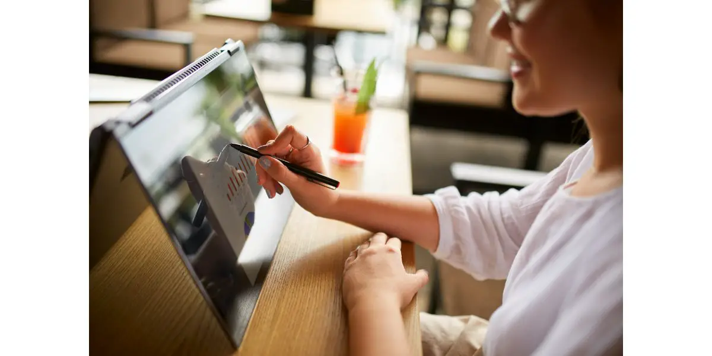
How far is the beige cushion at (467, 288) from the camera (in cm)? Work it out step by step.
Opposite edges: (439, 286), (504, 286)
Physical span ≈ 15.2 cm
Apparent span = 504 − 439 = 65 px
Focal length ≈ 480 px
Depth = focal length × physical span / apparent span = 480 × 15.2 / 65 = 112.2 cm
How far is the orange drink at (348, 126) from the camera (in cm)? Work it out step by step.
Opposite edges: (352, 102), (348, 154)
Physical span ≈ 11.7 cm
Apparent span = √((352 − 348)² + (154 − 102)²) = 52 px
Depth = focal length × physical span / apparent span = 480 × 11.7 / 52 = 108.0 cm
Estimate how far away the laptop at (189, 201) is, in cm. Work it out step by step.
Opposite edges: (232, 40), (234, 347)
Physical span ≈ 37.7 cm
Apparent span = √((234 − 232)² + (347 − 40)²) = 307 px
Depth = focal length × physical span / apparent span = 480 × 37.7 / 307 = 58.9 cm
